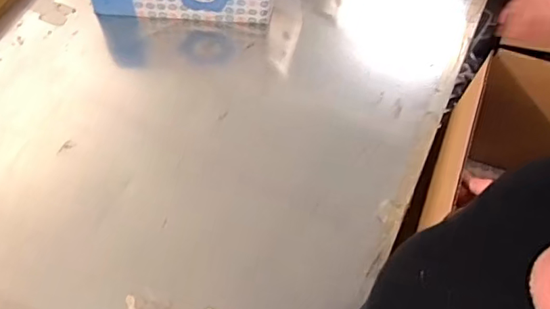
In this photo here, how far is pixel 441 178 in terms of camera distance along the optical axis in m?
0.67

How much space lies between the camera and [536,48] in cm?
90.7

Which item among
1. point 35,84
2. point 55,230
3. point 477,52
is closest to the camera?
point 55,230

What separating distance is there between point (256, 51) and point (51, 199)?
46.3 centimetres

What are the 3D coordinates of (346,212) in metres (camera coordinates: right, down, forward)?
(0.102, 0.085, 0.741)

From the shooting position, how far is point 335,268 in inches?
27.71

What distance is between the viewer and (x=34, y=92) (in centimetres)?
79.2

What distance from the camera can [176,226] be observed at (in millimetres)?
709

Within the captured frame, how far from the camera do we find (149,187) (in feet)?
2.41

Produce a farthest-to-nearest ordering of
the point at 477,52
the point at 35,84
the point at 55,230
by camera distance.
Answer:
1. the point at 477,52
2. the point at 35,84
3. the point at 55,230

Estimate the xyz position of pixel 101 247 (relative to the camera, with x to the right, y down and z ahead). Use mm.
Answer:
(-249, 133, 689)

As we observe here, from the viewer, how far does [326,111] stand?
824 millimetres

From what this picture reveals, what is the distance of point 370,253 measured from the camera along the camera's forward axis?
2.331 ft

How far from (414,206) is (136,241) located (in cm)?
40.2

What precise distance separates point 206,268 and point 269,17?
0.47 meters

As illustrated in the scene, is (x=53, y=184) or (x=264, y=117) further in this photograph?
(x=264, y=117)

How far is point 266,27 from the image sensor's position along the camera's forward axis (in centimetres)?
91.4

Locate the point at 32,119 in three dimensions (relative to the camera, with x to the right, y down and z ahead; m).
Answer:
(-0.397, -0.057, 0.771)

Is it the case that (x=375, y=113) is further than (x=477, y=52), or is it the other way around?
(x=477, y=52)

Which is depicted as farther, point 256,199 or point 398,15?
point 398,15

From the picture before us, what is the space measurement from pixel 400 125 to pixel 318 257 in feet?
0.83

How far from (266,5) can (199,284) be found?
1.571ft

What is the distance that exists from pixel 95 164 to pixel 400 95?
502 mm
